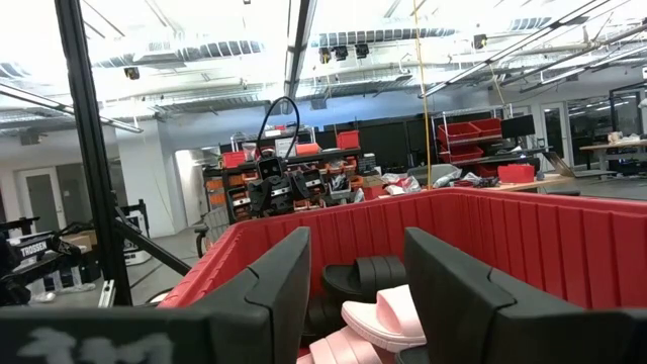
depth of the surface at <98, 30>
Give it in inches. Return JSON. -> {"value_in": 133.0}
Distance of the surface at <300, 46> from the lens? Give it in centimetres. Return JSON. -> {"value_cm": 316.7}
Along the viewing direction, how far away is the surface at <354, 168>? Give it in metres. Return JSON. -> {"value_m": 2.420}
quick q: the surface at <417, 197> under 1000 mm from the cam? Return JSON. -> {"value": true}
